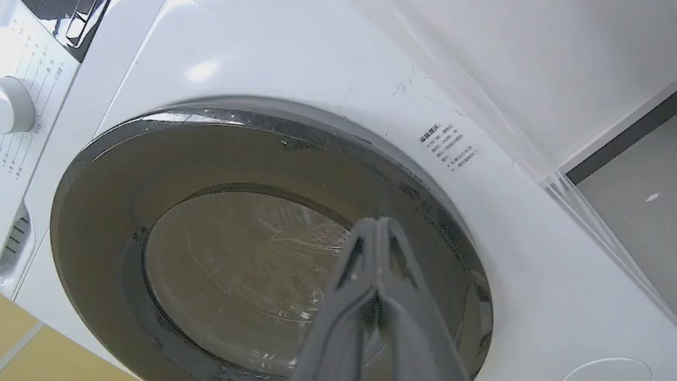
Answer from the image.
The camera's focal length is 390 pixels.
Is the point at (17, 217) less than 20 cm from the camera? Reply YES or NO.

NO

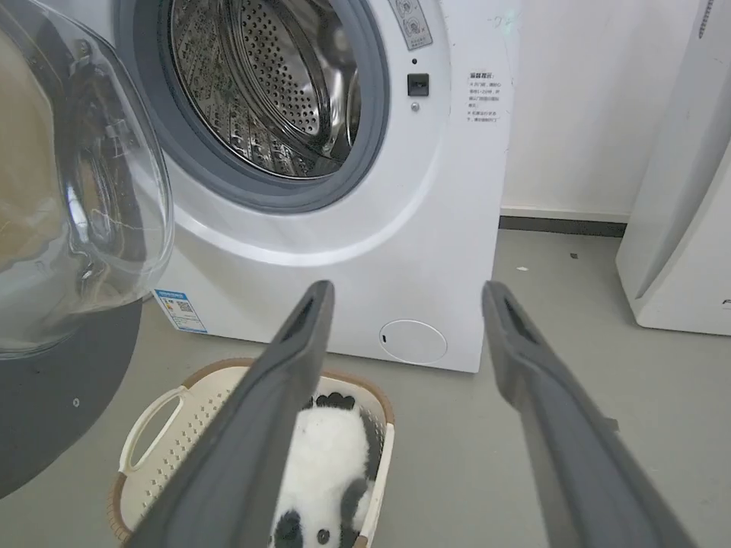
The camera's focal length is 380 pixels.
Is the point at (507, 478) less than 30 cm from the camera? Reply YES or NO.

NO

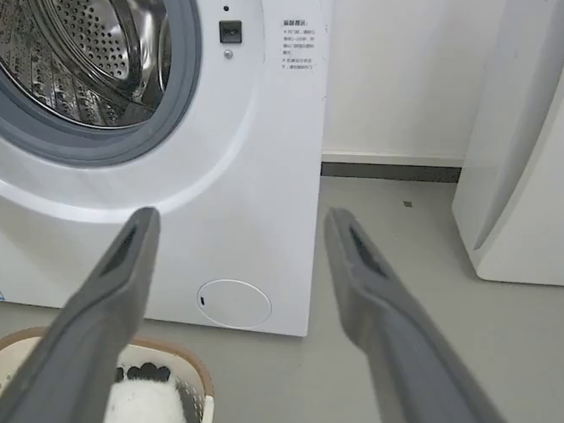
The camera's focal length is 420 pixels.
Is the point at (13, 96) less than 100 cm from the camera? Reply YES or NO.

YES

